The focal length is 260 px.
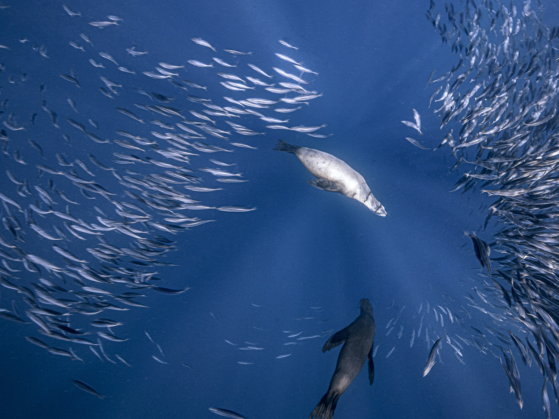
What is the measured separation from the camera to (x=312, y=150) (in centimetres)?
537

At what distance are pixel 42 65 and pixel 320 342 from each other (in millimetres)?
15993

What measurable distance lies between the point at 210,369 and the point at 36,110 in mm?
14847

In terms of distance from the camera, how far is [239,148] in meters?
8.27

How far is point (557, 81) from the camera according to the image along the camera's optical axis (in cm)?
391

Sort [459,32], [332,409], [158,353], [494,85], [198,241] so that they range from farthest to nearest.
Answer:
[158,353] > [198,241] > [459,32] > [494,85] > [332,409]

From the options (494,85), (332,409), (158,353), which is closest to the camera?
(332,409)

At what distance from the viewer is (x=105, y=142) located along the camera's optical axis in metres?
4.62

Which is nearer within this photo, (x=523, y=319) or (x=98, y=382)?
(x=523, y=319)

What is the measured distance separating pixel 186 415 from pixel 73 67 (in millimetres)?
18449

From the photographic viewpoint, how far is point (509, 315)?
21.4 feet

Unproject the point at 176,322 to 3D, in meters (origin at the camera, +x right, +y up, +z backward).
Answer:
(-5.58, -6.29, -15.27)

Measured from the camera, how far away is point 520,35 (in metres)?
6.88

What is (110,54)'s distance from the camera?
730cm

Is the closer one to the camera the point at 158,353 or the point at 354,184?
the point at 354,184

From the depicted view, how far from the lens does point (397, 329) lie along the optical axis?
13.1 m

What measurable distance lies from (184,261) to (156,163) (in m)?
8.02

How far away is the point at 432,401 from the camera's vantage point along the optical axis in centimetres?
1455

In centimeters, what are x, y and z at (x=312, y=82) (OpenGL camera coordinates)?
(95, 347, -695)

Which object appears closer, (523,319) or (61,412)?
(523,319)

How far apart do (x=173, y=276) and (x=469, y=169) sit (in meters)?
12.8

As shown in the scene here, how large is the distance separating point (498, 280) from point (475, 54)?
613 cm

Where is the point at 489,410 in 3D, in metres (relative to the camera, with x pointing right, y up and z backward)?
(11.51, -11.01, -13.00)
